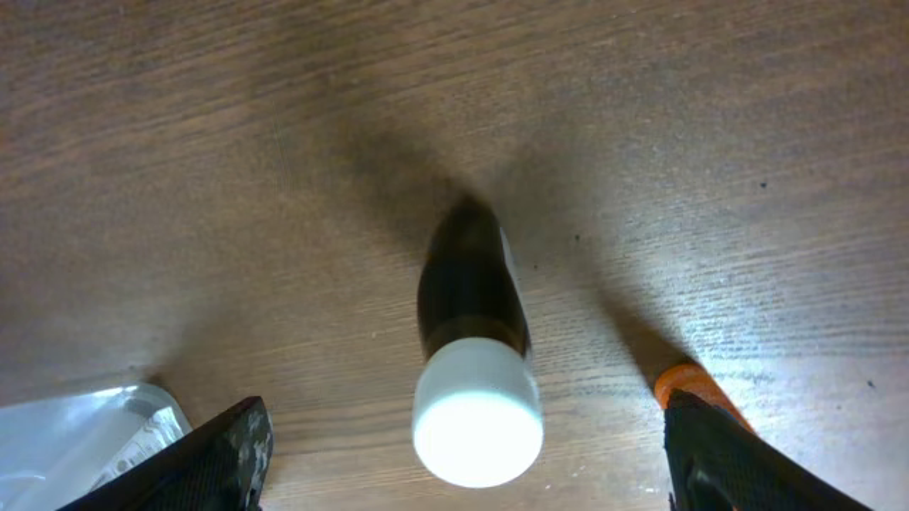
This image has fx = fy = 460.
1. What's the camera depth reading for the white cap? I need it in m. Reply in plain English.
I'd say 0.099 metres.
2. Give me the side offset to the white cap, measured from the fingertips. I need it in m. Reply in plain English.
About 0.006 metres to the right, I think.
